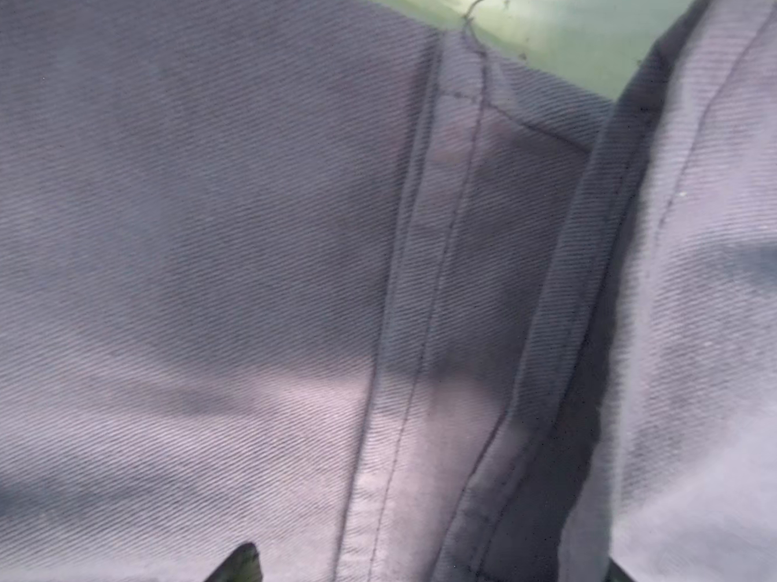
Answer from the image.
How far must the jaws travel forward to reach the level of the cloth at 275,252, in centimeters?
5.4
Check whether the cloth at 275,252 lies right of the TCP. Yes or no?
no
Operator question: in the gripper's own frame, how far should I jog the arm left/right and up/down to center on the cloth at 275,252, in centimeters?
4.1 left, then 5.4 up
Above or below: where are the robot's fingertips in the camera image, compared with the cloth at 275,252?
below
